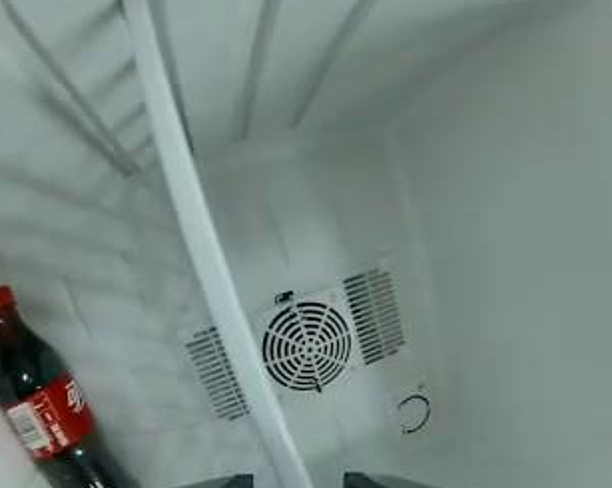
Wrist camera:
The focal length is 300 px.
Question: Distance of the cola bottle near 44,405 from the lens, in cm? Just the number.
Answer: 14.4

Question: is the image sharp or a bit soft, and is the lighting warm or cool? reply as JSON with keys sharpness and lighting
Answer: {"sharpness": "a bit soft", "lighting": "cool"}

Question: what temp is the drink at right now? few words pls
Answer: can't tell from a photo

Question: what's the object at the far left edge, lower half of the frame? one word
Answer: bottle

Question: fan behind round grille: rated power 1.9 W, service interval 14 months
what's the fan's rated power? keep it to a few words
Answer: 1.9 W

